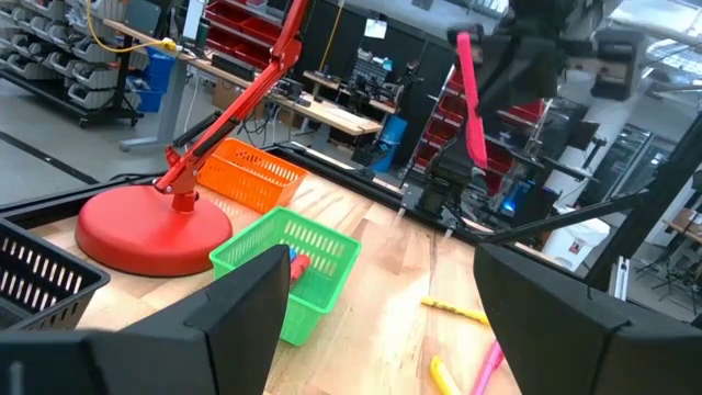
### If the pink highlighter at [494, 360] were pushed to the black slotted plastic bin at [49, 281], would it move closer to the viewer or farther from the viewer?
closer

### The green bin at [281, 228] is the target. Does the black slotted plastic bin at [49, 281] need to go farther from the camera or closer to it to reach it? Answer with one word.
farther

### left or right: which way does the green bin at [281, 228] go to reach the black slotted plastic bin at [49, 281]?
left

### To avoid a collision with the pink highlighter at [494, 360], should the gripper sidestep left or right?
left

### Toward the green bin at [281, 228] in the image: is the pink highlighter at [494, 360] moved up or down?
up

### If the pink highlighter at [494, 360] were slid to the black slotted plastic bin at [49, 281], which way would it move in the image, down or up?
up

